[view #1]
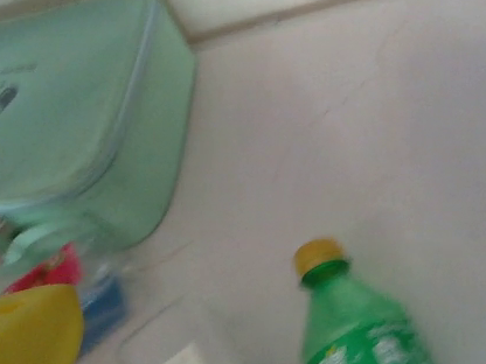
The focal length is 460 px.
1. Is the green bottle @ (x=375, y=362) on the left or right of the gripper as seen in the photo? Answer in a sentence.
Pretty sure it's right.
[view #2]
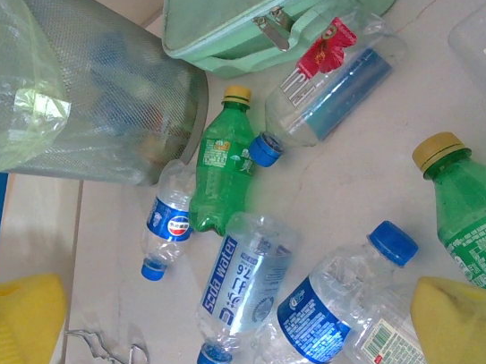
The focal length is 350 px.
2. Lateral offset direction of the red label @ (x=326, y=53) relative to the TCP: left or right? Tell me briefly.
Right, judging by the image.
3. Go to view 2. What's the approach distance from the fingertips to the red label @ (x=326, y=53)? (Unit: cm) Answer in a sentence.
The red label @ (x=326, y=53) is 23.1 cm ahead.
